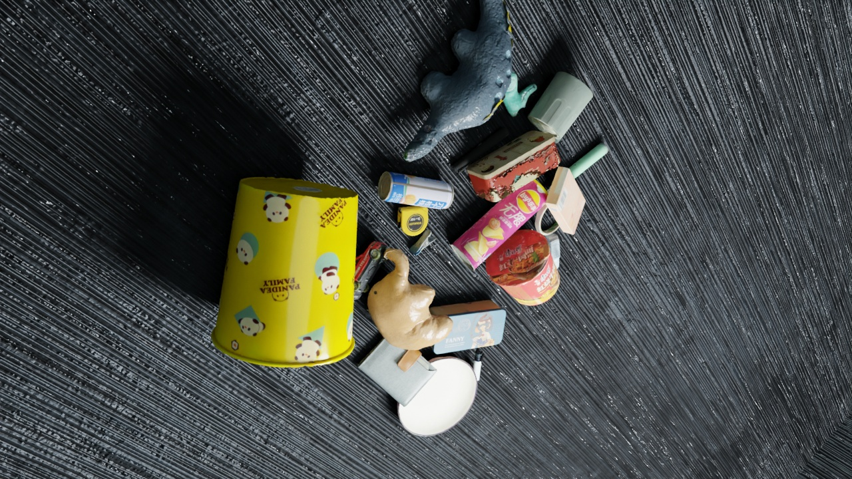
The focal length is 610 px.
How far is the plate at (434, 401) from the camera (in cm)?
132.0
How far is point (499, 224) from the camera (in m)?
1.186
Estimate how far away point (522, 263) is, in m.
1.210
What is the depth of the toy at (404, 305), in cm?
114.8
